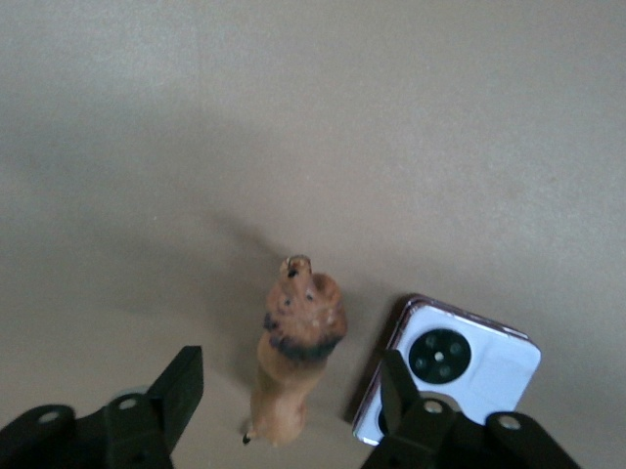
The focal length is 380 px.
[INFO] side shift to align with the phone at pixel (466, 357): 8.6 centimeters right
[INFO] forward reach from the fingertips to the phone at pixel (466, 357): 2.7 centimeters
